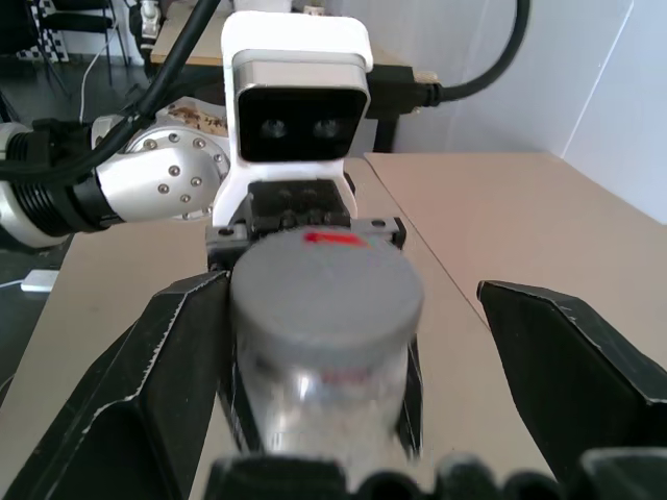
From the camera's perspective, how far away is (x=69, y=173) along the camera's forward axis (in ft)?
0.60

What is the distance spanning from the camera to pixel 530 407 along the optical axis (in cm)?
8.0

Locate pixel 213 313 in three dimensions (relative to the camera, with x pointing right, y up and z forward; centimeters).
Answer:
(-2.4, -1.3, 8.6)

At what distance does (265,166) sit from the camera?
0.16 metres

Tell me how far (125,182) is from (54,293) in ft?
0.78

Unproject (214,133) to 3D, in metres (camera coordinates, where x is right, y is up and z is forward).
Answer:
(-0.061, 0.061, 0.214)

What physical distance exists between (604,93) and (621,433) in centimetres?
86.4

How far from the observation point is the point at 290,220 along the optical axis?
0.14 metres

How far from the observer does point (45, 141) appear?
0.657ft

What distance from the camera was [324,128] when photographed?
0.14m

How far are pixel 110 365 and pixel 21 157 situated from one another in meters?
0.19

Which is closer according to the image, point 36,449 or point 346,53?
point 36,449

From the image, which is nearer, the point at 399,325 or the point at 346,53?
the point at 399,325

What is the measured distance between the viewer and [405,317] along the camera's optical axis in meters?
0.09

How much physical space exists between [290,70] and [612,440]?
0.12 m

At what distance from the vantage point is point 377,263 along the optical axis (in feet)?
0.35

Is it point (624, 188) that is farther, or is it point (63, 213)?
point (624, 188)
